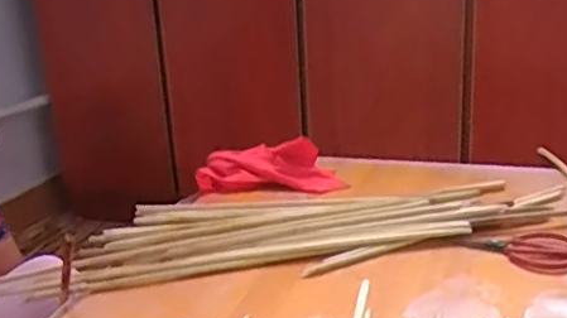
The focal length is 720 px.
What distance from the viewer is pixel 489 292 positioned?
80.0cm

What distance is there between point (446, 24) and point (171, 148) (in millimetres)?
744

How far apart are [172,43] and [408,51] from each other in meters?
0.53

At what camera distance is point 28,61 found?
6.088ft

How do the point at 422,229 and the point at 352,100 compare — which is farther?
the point at 352,100

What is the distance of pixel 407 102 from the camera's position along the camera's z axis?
155.4 cm

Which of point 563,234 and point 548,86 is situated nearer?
point 563,234

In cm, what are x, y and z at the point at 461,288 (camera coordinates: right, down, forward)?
(20.0, 14.5, 80.5)

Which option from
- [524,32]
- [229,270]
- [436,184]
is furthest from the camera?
[524,32]

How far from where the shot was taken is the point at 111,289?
0.85m

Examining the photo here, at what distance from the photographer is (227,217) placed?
3.175 feet

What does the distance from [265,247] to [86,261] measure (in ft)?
0.72

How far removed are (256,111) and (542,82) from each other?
0.66 meters

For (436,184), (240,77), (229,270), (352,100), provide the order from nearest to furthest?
1. (229,270)
2. (436,184)
3. (352,100)
4. (240,77)

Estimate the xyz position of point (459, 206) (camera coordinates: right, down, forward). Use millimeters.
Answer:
(235, 64, 965)

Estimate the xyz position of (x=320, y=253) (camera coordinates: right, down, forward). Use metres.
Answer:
(0.046, 0.117, 0.894)

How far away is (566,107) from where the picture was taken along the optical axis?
4.646ft

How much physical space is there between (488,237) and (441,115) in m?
0.66

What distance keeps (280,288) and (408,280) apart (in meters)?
0.15

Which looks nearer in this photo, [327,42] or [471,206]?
[471,206]

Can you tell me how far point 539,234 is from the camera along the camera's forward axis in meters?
0.90

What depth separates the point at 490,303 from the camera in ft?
2.57

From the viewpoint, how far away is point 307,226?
36.73 inches
